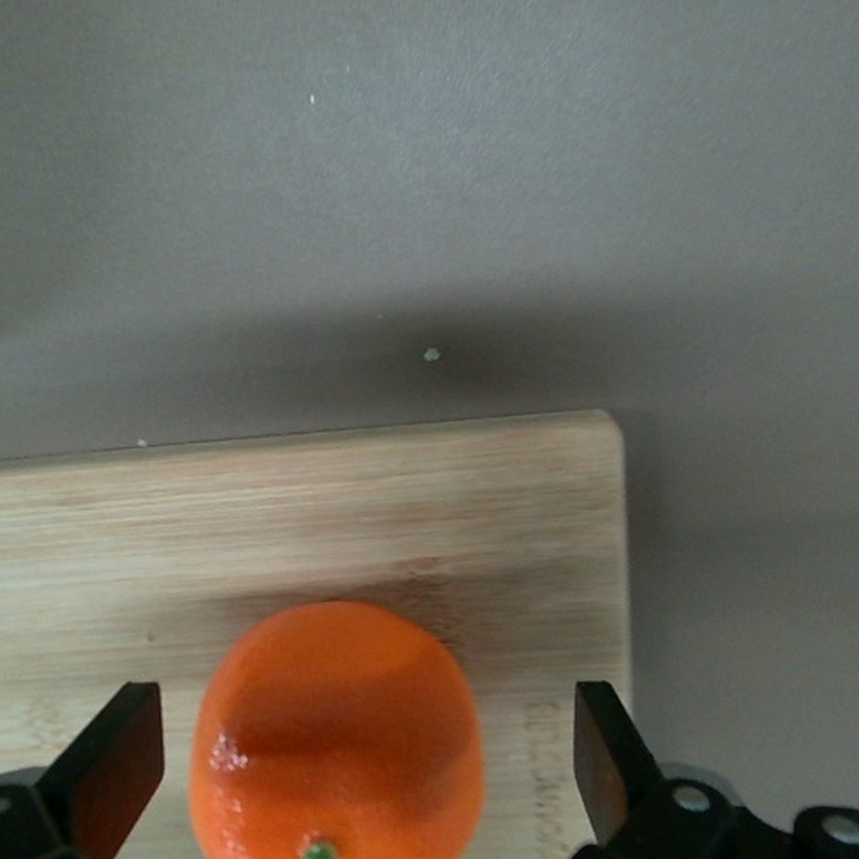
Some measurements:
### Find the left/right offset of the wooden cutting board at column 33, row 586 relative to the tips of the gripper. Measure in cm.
10.0 centimetres to the left.

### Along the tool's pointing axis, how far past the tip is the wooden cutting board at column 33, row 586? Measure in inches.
1.5 inches.

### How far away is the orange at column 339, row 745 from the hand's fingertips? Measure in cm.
1.7 centimetres.

